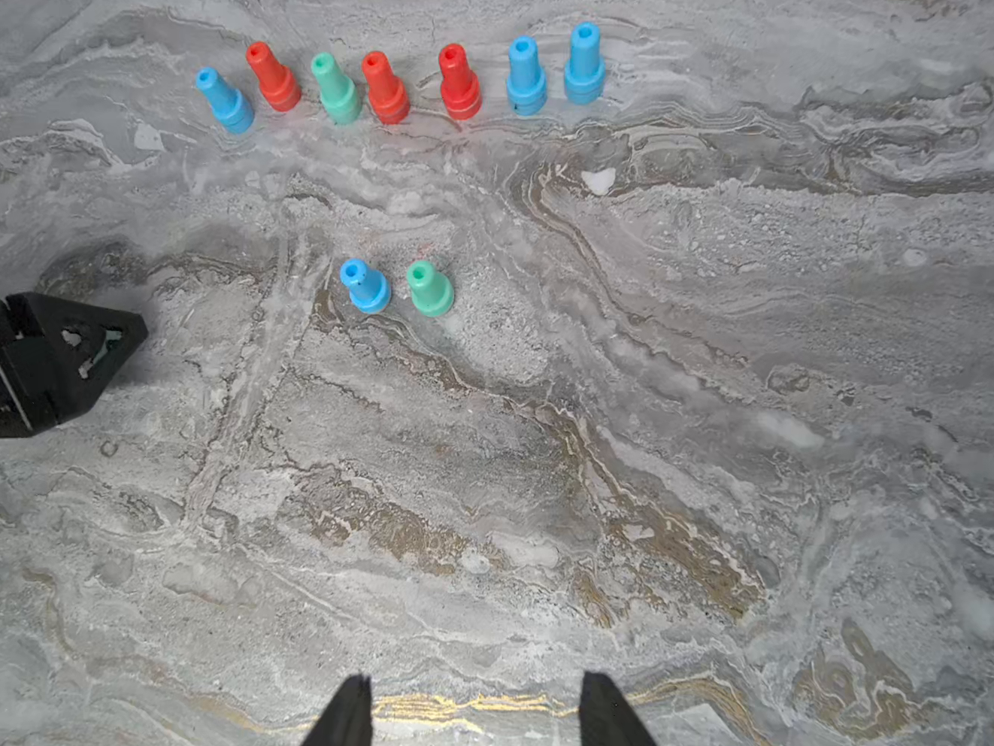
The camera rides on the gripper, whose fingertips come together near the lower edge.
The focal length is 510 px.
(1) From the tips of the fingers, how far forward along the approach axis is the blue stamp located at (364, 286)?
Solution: Approx. 24.5 centimeters.
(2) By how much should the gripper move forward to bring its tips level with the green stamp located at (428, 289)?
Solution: Close to 23.4 centimeters.
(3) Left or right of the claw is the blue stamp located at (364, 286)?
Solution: Hmm, left.
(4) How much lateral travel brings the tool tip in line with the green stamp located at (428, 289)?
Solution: 3.3 centimeters to the left, approximately.
